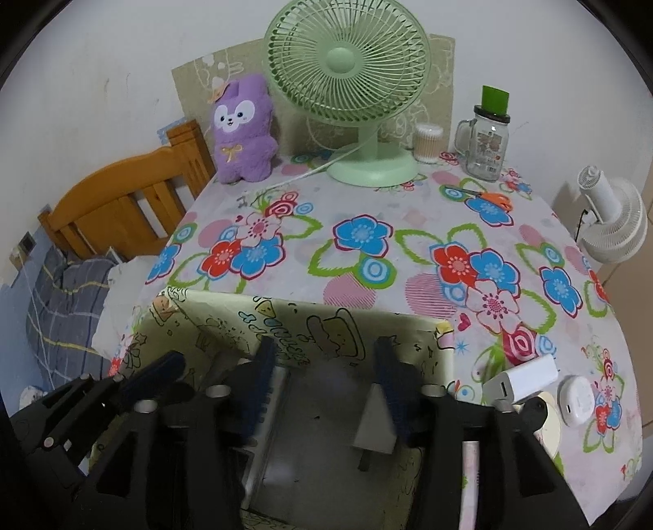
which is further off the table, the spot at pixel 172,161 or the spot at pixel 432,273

spot at pixel 172,161

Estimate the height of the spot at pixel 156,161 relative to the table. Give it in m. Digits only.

0.081

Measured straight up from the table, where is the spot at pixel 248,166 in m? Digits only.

0.035

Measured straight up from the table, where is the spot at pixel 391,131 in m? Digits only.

0.042

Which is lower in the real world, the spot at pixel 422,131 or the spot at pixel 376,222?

spot at pixel 376,222

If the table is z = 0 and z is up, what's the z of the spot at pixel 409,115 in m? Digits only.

0.080

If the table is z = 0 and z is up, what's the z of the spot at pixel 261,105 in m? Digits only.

0.140

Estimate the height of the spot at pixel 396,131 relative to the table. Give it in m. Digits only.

0.042

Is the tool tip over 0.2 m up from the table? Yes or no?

no

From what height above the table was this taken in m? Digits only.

0.208

